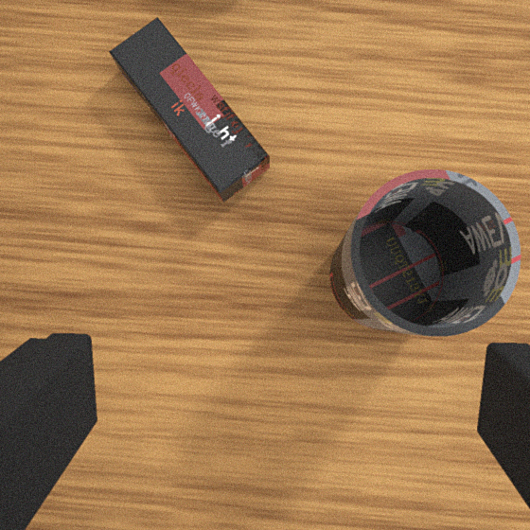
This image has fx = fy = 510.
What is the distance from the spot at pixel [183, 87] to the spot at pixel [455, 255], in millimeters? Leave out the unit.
126

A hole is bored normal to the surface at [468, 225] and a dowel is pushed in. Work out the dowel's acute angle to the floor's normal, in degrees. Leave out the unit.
89

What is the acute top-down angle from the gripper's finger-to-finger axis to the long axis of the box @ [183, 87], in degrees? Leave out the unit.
51

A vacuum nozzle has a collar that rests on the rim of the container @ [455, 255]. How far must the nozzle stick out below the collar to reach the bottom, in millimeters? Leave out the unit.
59

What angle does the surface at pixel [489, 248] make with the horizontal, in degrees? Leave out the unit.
89

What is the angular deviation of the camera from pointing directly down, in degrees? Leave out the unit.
7

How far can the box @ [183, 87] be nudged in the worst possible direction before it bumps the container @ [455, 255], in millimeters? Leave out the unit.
44

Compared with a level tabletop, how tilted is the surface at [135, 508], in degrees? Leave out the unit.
0

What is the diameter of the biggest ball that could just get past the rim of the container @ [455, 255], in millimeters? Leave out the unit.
44

